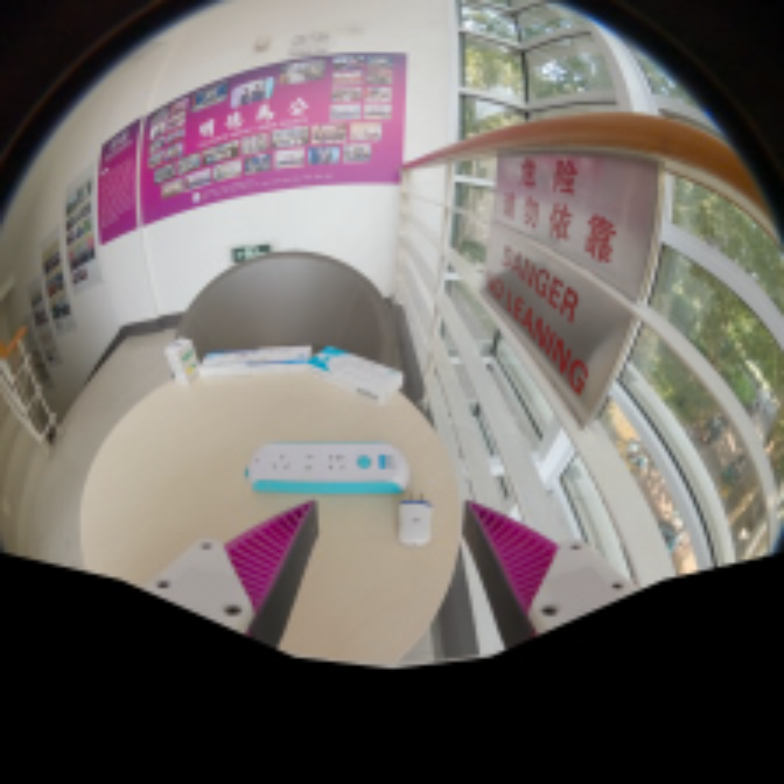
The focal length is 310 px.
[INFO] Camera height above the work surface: 318 mm
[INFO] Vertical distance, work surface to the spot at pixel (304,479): 29 mm
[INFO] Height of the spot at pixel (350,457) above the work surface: 30 mm
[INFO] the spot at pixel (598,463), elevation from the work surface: 100 mm
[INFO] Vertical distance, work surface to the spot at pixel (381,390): 19 mm
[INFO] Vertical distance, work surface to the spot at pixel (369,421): 0 mm
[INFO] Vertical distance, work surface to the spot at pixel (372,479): 29 mm
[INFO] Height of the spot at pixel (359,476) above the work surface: 30 mm
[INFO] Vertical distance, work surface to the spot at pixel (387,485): 21 mm
